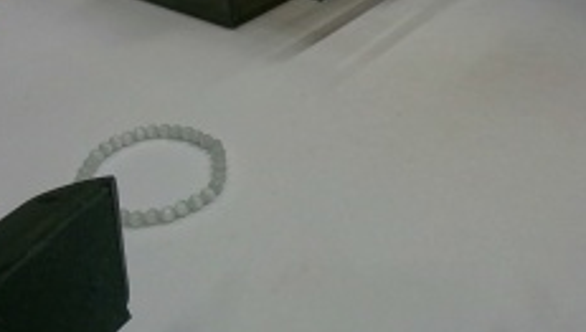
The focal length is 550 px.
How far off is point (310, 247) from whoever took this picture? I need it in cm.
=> 19.9
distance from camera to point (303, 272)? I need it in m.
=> 0.190
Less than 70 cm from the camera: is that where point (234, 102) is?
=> yes
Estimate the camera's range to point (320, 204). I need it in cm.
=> 21.7
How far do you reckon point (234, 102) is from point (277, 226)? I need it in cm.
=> 9.4
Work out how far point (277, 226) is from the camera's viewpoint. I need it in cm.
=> 20.8
